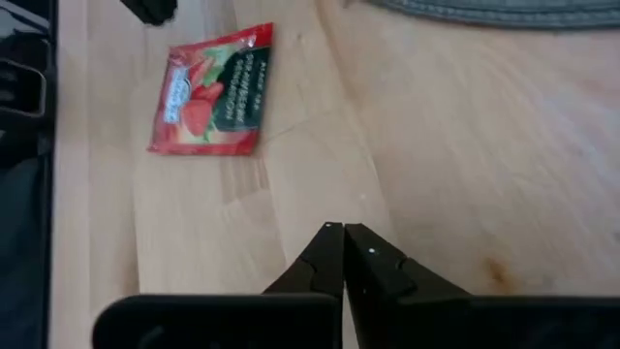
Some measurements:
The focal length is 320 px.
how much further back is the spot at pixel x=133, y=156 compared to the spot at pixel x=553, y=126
around 9.8 cm
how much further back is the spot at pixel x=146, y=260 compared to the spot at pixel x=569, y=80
around 7.5 cm
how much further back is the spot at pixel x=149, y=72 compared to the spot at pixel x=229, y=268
around 5.9 cm
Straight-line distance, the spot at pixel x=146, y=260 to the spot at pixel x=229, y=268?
around 5.9 cm
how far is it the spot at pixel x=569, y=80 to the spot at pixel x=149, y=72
around 21.3 cm
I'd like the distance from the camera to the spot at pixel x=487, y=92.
around 10.5 cm
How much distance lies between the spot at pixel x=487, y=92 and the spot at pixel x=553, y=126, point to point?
around 2.2 cm
